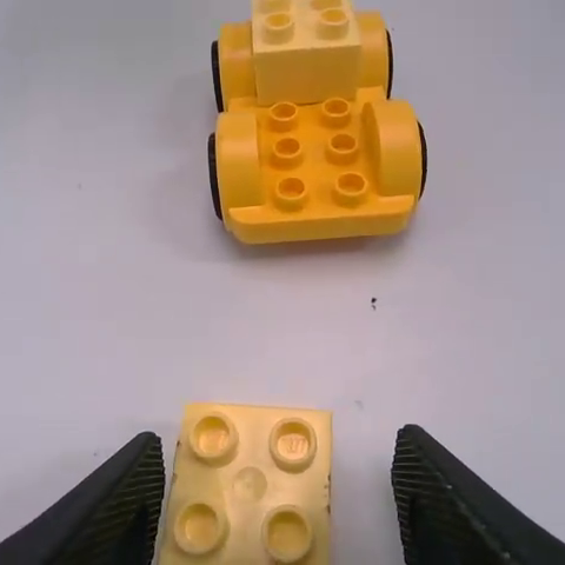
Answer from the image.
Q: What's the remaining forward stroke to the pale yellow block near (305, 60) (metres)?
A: 0.080 metres
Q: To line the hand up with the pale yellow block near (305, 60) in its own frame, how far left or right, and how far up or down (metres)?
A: right by 0.008 metres; up by 0.073 metres
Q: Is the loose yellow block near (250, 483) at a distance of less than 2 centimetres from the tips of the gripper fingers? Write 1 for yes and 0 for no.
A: 1
